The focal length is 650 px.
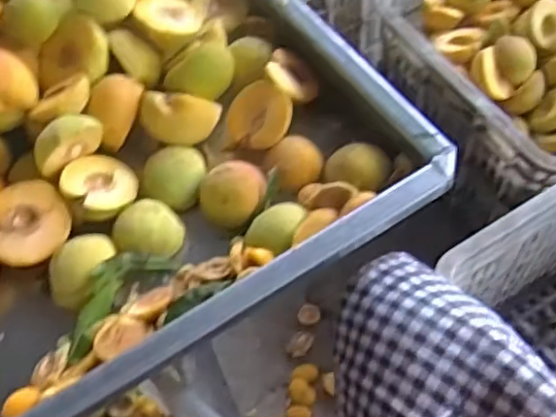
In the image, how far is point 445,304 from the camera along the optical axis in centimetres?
47.4

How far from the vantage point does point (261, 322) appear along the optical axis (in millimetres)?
937

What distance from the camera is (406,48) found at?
86.8cm

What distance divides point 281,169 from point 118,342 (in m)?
0.195

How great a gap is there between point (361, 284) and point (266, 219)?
0.306 ft

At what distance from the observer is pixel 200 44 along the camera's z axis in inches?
23.58

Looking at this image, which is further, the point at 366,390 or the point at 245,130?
the point at 245,130

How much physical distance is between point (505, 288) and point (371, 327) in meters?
0.429

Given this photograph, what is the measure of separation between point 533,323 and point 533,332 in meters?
0.015

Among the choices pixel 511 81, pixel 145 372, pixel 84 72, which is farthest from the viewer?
pixel 511 81

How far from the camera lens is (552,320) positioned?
3.001 feet

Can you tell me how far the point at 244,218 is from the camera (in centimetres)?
54.9

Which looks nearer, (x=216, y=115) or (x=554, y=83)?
(x=216, y=115)

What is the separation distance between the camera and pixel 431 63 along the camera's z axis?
0.817 metres

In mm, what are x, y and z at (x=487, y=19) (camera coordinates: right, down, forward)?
(284, -256, 891)

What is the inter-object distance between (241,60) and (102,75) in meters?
0.130

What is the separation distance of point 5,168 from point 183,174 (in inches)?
6.46

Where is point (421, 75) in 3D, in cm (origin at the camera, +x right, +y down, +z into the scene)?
(19.1, -17.8, 87.4)

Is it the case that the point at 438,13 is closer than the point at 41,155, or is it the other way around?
the point at 41,155

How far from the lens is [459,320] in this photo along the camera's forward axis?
18.08 inches

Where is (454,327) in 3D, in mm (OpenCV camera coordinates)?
(122, 82, 455)

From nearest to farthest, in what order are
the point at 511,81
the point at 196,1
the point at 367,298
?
the point at 367,298 → the point at 196,1 → the point at 511,81

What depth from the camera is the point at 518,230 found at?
701 mm
